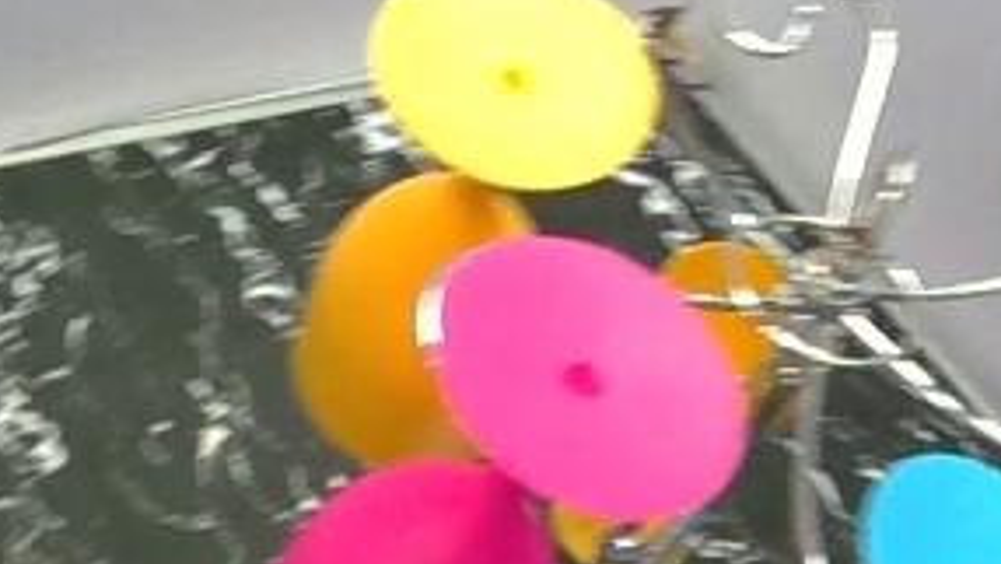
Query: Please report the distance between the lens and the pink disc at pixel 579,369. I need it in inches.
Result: Roughly 12.2 in.
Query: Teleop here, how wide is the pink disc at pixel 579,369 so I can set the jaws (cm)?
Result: Roughly 7.7 cm.
